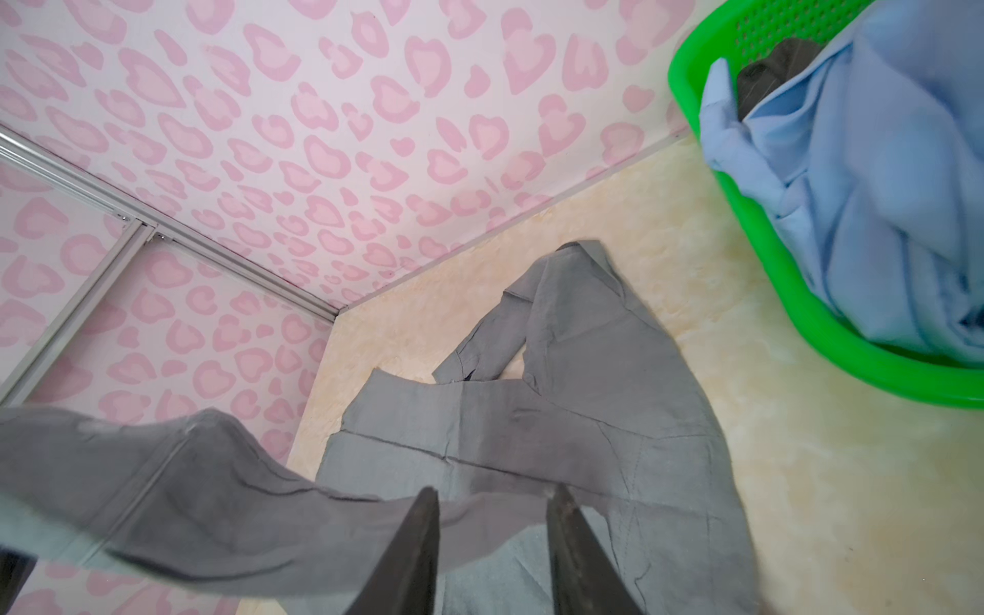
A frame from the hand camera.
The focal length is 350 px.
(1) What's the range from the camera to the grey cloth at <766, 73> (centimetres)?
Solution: 27.8 cm.
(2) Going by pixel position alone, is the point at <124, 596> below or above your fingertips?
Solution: Below.
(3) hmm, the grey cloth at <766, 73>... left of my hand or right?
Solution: Right.
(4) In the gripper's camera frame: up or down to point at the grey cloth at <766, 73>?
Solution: Up.
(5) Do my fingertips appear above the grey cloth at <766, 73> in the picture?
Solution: No.
